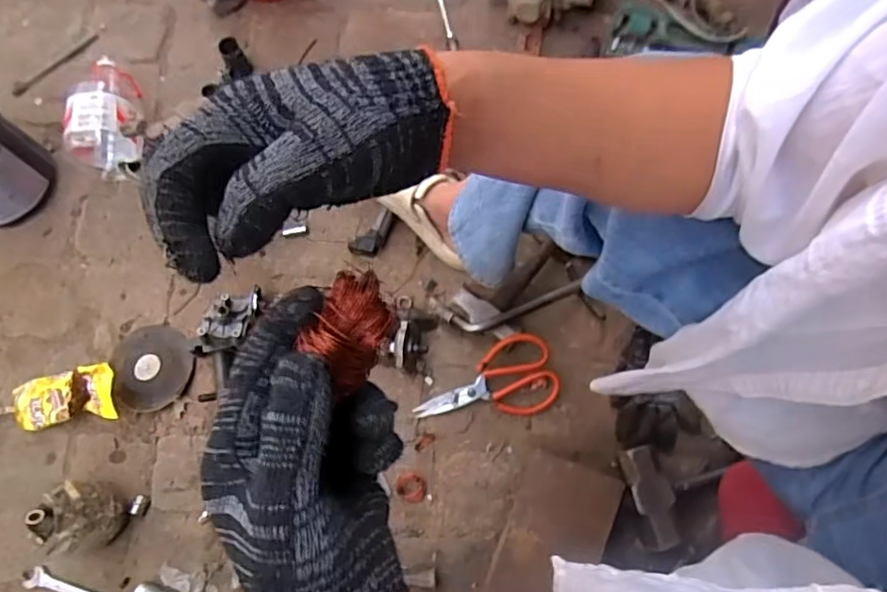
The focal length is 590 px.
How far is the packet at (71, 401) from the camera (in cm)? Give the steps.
Edges: (11, 405), (114, 390)
Real span ≈ 14.5 cm
Apparent span = √((114 − 11)² + (405 − 390)²) = 104 px
Distance from the camera = focal length × real span ÷ apparent span = 590 × 14.5 ÷ 104 = 82.3 cm
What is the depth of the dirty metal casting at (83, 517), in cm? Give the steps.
Edges: (24, 517), (128, 517)
Real span ≈ 13.5 cm
Apparent span = 128 − 24 = 104 px
Distance from the camera = focal length × real span ÷ apparent span = 590 × 13.5 ÷ 104 = 76.6 cm
